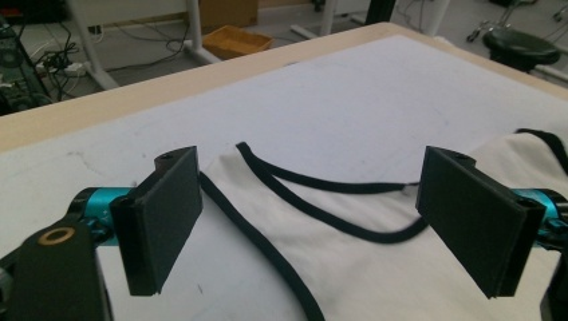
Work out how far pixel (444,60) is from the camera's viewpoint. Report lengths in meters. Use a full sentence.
The range from the camera to pixel (444,60) is 0.474 meters.

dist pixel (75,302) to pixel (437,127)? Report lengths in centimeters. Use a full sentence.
The distance separating pixel (75,302) and pixel (437,127) is roughly 35.1 centimeters.

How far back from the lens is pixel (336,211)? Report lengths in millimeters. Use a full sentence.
Pixel (336,211) has a depth from the camera of 224 millimeters.

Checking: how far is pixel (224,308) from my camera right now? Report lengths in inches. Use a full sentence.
The camera sees pixel (224,308) at a depth of 6.5 inches.

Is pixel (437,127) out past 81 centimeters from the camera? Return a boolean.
false

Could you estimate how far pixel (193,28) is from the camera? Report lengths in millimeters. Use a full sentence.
In camera coordinates, pixel (193,28) has a depth of 1594 millimeters.

